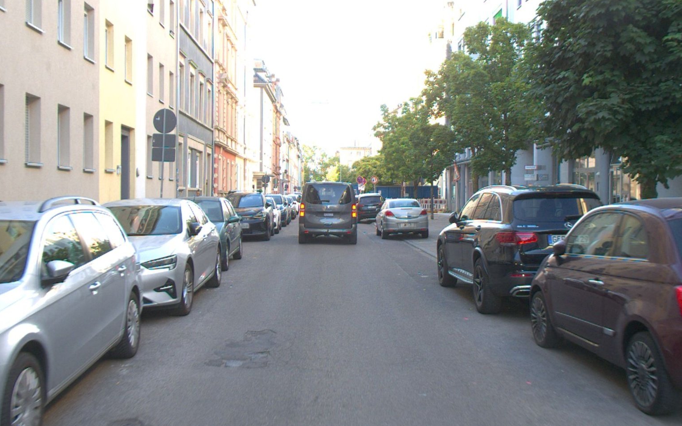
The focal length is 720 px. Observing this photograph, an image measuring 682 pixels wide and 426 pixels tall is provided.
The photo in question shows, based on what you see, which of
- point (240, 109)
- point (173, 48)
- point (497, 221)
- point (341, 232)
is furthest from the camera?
point (240, 109)

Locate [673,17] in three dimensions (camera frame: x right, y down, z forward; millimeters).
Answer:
(5649, -3177, 12172)

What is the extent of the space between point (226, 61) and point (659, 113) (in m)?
37.8

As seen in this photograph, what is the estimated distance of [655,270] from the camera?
17.7 feet

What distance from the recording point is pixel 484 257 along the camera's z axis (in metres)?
9.62

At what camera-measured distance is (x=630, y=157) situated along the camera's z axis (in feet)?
42.4

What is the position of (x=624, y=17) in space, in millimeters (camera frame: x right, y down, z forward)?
(4754, -3136, 12001)

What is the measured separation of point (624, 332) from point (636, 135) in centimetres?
806

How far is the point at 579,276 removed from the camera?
647cm

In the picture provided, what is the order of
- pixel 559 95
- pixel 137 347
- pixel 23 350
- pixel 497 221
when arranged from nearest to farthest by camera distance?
pixel 23 350 < pixel 137 347 < pixel 497 221 < pixel 559 95

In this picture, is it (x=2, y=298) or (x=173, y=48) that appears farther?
(x=173, y=48)

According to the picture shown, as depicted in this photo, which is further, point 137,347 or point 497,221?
point 497,221

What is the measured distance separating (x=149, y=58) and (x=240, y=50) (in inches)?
1159

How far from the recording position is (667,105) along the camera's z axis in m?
12.2

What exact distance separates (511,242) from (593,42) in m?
5.11

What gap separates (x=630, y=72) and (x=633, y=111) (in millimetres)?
982

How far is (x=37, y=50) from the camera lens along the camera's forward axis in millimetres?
15290

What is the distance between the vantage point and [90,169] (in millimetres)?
19216

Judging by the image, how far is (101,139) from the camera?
19.8 meters

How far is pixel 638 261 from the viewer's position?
18.5ft

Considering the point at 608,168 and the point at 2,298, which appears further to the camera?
the point at 608,168

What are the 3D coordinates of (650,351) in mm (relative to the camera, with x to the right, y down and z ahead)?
(2292, 977, 5353)

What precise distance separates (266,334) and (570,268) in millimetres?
3345
